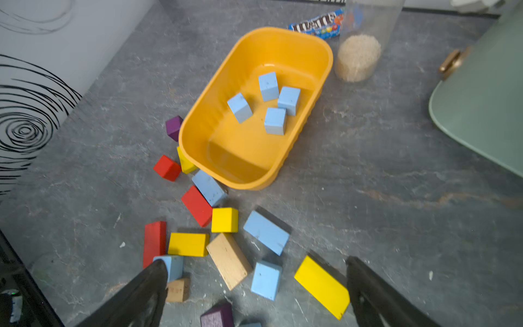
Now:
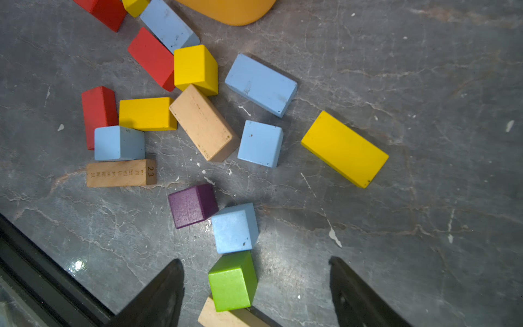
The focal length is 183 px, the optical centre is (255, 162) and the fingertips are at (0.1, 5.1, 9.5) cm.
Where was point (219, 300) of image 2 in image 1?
out of view
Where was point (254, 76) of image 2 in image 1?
[262, 227]
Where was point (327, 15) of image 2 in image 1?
[307, 187]
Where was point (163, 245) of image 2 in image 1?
out of view
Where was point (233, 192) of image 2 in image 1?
[246, 312]
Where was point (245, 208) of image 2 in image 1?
out of view
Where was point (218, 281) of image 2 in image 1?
out of view
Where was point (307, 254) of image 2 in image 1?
out of view
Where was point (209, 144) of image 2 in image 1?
[232, 277]
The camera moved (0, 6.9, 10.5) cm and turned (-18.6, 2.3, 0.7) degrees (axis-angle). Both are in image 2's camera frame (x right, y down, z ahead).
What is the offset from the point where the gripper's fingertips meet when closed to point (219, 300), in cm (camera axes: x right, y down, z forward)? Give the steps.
In image 1: out of view, so can't triangulate
Estimated depth ≈ 14.6 cm
Right of the camera ≈ -2.9 cm
Down from the camera ≈ 10.3 cm
Offset = (right, down, depth) − fingertips = (-2.9, 10.3, 14.6) − (0.1, 5.1, 9.5) = (-3.0, 5.2, 5.1) cm
Is that point where the fingertips would close? no
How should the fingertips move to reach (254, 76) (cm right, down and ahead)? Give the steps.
In image 1: (262, 227)
Lens distortion: small, but non-square pixels can throw off triangulation
Estimated depth ≈ 16.1 cm
Right of the camera ≈ -0.1 cm
Down from the camera ≈ -7.1 cm
Offset = (right, down, depth) − fingertips = (-0.1, -7.1, 16.1) − (0.1, 5.1, 9.5) = (-0.2, -12.2, 6.6) cm
Is that point where the fingertips would close? no
